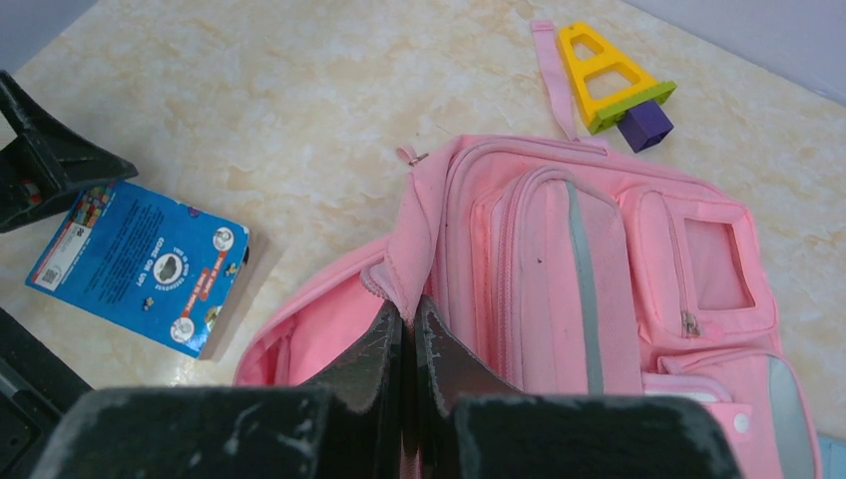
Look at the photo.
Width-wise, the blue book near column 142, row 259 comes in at 128mm.
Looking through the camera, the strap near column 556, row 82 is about 499mm away.
